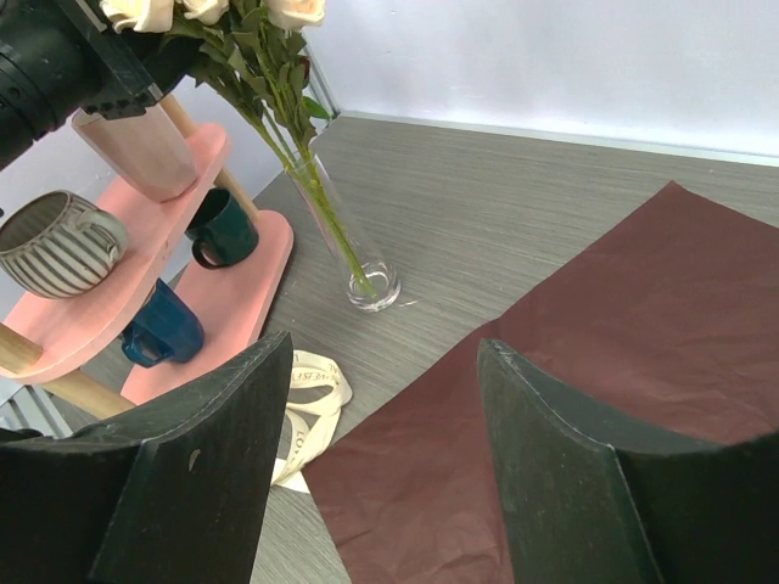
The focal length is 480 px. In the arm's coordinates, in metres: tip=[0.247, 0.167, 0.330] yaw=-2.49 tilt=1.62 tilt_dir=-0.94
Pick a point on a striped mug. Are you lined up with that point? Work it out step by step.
Striped mug: pixel (61, 243)
Spot straight below the gripper: (523, 576)
Offset right in the image ≈ -0.333 m
Offset up in the image ≈ 0.233 m
Image right, in the arm's axes = (cos(yaw), sin(yaw)) = (cos(-2.49), sin(-2.49)) = (-0.795, -0.606)
Image up, in the arm's axes = (-sin(yaw), cos(yaw)) = (0.606, -0.795)
Move = offset right * image right + offset up * image up = -0.333 * (-0.795, -0.606) + 0.233 * (0.606, -0.795) = (0.406, 0.017) m
Target = tip + move = (0.247, 0.167) + (0.406, 0.017) = (0.653, 0.184) m
Distance to move = sqrt(0.406^2 + 0.017^2) = 0.406 m
Lined up (within 0.02 m)? 0.406 >= 0.02, so no
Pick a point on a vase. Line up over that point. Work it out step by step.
Vase: pixel (366, 274)
Spot straight below the gripper: (523, 576)
Offset right in the image ≈ -0.121 m
Offset up in the image ≈ 0.320 m
Image right, in the arm's axes = (cos(yaw), sin(yaw)) = (cos(-2.49), sin(-2.49)) = (-0.795, -0.606)
Image up, in the arm's axes = (-sin(yaw), cos(yaw)) = (0.606, -0.795)
Move = offset right * image right + offset up * image up = -0.121 * (-0.795, -0.606) + 0.320 * (0.606, -0.795) = (0.290, -0.181) m
Target = tip + move = (0.247, 0.167) + (0.290, -0.181) = (0.537, -0.014) m
Distance to move = sqrt(0.290^2 + (-0.181)^2) = 0.342 m
Lined up to begin with (within 0.02 m)? 0.342 >= 0.02, so no
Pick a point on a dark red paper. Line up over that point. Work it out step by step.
Dark red paper: pixel (659, 321)
Spot straight below the gripper: (523, 576)
Offset right in the image ≈ 0.167 m
Offset up in the image ≈ 0.201 m
Image right, in the arm's axes = (cos(yaw), sin(yaw)) = (cos(-2.49), sin(-2.49)) = (-0.795, -0.606)
Image up, in the arm's axes = (-sin(yaw), cos(yaw)) = (0.606, -0.795)
Move = offset right * image right + offset up * image up = 0.167 * (-0.795, -0.606) + 0.201 * (0.606, -0.795) = (-0.011, -0.261) m
Target = tip + move = (0.247, 0.167) + (-0.011, -0.261) = (0.236, -0.094) m
Distance to move = sqrt((-0.011)^2 + (-0.261)^2) = 0.261 m
Lined up to begin with (within 0.02 m)? 0.261 >= 0.02, so no
